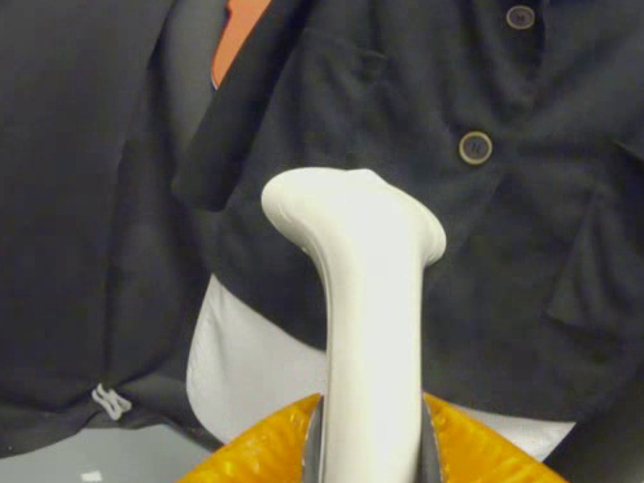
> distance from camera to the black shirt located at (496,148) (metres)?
0.265 metres
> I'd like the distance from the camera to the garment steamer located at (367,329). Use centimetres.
12.7 centimetres
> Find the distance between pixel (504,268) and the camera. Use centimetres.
26.7 centimetres
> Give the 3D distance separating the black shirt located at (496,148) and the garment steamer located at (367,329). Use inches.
8.0 inches
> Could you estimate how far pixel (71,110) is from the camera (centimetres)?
74.6 centimetres
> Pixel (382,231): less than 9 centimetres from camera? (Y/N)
N
